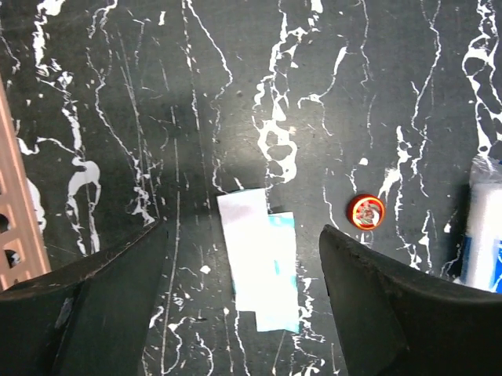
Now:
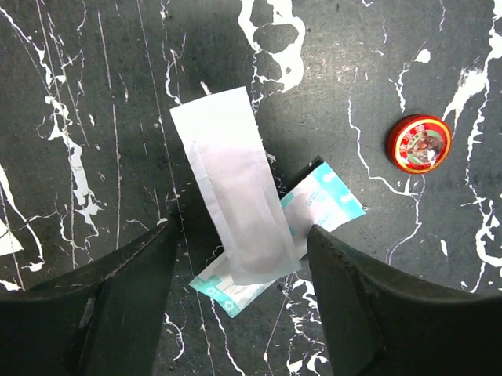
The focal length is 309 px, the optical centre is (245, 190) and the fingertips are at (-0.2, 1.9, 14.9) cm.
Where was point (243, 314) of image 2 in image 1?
[258, 335]
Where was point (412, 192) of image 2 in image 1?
[366, 241]
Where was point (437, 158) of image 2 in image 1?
[378, 220]
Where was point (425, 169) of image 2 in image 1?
[372, 227]
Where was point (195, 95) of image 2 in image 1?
[231, 184]
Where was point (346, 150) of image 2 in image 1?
[323, 216]
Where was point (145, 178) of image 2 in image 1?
[195, 238]
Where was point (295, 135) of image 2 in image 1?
[292, 208]
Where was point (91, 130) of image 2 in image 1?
[162, 208]
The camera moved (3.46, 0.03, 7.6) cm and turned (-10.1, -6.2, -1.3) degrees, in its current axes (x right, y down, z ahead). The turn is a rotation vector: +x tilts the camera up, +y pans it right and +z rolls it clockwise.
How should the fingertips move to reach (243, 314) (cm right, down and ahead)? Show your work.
Match in image 1: (258, 335)
Lens distortion: small
With the camera's turn undone = (258, 335) rotated by (10.1, 6.2, 1.3) degrees = (287, 275)
Disparity in x = 287 - 243 = 44 px
Pixels from centre = 287 - 245 = 42 px
Depth = (focal length * move right - pixels from centre * move ahead) / disparity = (309 * 3.46 - 42 * 7.6) / 44 = (1069.14 - 319.2) / 44 = 749.94 / 44 = 17.0 cm
Right of the camera = (x - centre x) * depth / focal length = (243 - 245) * 17.0 / 309 = -0.1 cm
Down from the camera = (y - centre y) * depth / focal length = (314 - 190) * 17.0 / 309 = 6.8 cm
From the fingertips = (right, down, depth) - fingertips = (-0.1, 6.8, 17.0) - (-0.2, 1.9, 14.9) = (0.1, 4.9, 2.1) cm
Between the fingers? no
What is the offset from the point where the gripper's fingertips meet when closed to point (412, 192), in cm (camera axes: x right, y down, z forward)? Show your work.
Match in image 1: (366, 241)
Lens distortion: small
With the camera's turn undone = (366, 241) rotated by (10.1, 6.2, 1.3) degrees = (404, 190)
Disparity in x = 404 - 412 = -8 px, too small to triangulate
Depth by eye ≈ 14.7 cm
Right of the camera ≈ 8.1 cm
Down from the camera ≈ 0.1 cm
From the fingertips = (right, down, depth) - fingertips = (8.1, 0.1, 14.7) - (-0.2, 1.9, 14.9) = (8.3, -1.8, -0.2) cm
Between the fingers? no
